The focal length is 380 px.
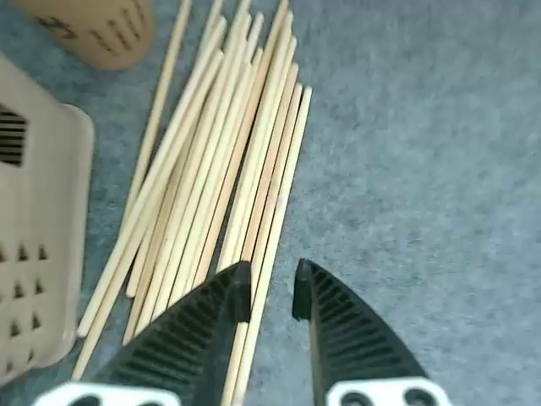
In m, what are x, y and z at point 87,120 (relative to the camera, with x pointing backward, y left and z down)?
(-0.230, 0.116, -0.050)

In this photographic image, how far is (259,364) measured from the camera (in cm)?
21.1

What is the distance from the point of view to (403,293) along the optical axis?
220 mm

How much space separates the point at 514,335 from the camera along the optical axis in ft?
0.720

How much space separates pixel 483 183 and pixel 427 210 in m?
0.040

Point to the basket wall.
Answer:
(42, 255)

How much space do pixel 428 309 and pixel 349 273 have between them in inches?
1.92

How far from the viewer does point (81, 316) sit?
0.212 metres

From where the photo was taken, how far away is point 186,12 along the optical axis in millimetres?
244

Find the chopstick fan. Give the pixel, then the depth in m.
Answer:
(229, 152), 0.230 m

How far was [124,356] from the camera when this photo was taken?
0.280 feet

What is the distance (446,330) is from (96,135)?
234mm

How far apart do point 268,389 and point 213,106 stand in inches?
6.54

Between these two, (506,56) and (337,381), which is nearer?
(337,381)

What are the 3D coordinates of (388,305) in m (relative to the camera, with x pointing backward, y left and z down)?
(-0.219, -0.061, 0.059)

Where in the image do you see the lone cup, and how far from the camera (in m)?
[94, 29], 0.189 m

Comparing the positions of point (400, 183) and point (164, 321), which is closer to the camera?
point (164, 321)

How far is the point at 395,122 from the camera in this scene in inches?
9.38

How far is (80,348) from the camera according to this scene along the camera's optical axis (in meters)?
0.209
